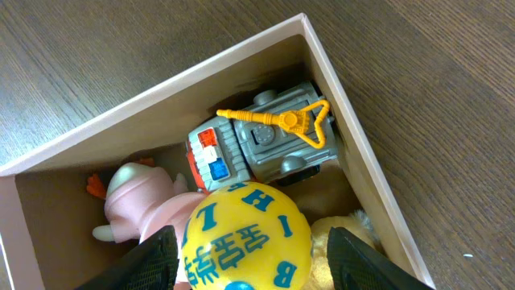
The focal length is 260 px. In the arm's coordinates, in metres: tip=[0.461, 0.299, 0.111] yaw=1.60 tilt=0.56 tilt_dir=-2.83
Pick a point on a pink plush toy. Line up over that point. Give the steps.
Pink plush toy: at (149, 201)
Where the gripper would land: (258, 234)
Error right in the image ≈ -0.088 m
Error up in the image ≈ 0.004 m
Image right, in the arm's axes = (cos(yaw), sin(yaw)) = (cos(1.60), sin(1.60)) = (-0.029, 1.000)
Image up, in the arm's axes = (-sin(yaw), cos(yaw)) = (-1.000, -0.029)
Move = error right × image right + error up × image up = -0.088 × (-0.029, 1.000) + 0.004 × (-1.000, -0.029) = (-0.001, -0.088) m
Goal = tip + move = (0.461, 0.299) + (-0.001, -0.088) = (0.460, 0.211) m
Distance to move = √((-0.001)² + (-0.088)²) = 0.088 m
Already lined up (within 0.02 m)? 0.088 ≥ 0.02, so no
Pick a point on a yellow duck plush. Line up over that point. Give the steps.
Yellow duck plush: at (355, 222)
Where the gripper would land: (258, 234)
Error right in the image ≈ 0.050 m
Error up in the image ≈ -0.006 m, ignoring height (the point only appears above the landing spot because of the viewpoint)
Image right, in the arm's axes = (cos(yaw), sin(yaw)) = (cos(1.60), sin(1.60)) = (-0.029, 1.000)
Image up, in the arm's axes = (-sin(yaw), cos(yaw)) = (-1.000, -0.029)
Move = error right × image right + error up × image up = 0.050 × (-0.029, 1.000) + (-0.006) × (-1.000, -0.029) = (0.005, 0.050) m
Goal = tip + move = (0.461, 0.299) + (0.005, 0.050) = (0.466, 0.349) m
Distance to move = √(0.005² + 0.050²) = 0.050 m
Already lined up (within 0.02 m)? 0.050 ≥ 0.02, so no
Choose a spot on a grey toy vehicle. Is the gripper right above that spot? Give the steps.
Grey toy vehicle: at (240, 150)
Where the gripper would land: (258, 234)
Error right in the image ≈ -0.017 m
Error up in the image ≈ 0.038 m
Image right, in the arm's axes = (cos(yaw), sin(yaw)) = (cos(1.60), sin(1.60)) = (-0.029, 1.000)
Image up, in the arm's axes = (-sin(yaw), cos(yaw)) = (-1.000, -0.029)
Move = error right × image right + error up × image up = -0.017 × (-0.029, 1.000) + 0.038 × (-1.000, -0.029) = (-0.038, -0.018) m
Goal = tip + move = (0.461, 0.299) + (-0.038, -0.018) = (0.423, 0.281) m
Distance to move = √((-0.038)² + (-0.018)²) = 0.042 m
Lined up (within 0.02 m)? 0.042 ≥ 0.02, so no
